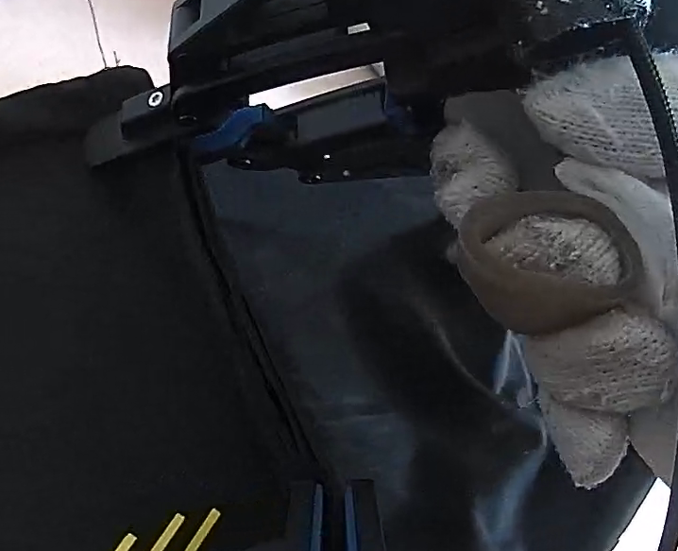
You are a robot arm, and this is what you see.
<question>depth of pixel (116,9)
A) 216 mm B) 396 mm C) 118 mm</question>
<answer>B) 396 mm</answer>
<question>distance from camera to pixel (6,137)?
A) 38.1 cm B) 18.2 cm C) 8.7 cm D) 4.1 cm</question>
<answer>B) 18.2 cm</answer>
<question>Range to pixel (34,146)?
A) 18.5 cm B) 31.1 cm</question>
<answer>A) 18.5 cm</answer>
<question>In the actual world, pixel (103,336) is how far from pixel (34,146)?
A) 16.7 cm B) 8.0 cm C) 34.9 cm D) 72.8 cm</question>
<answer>B) 8.0 cm</answer>
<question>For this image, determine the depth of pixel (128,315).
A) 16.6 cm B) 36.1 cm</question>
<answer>A) 16.6 cm</answer>
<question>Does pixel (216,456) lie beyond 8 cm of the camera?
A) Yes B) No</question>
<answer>A) Yes</answer>
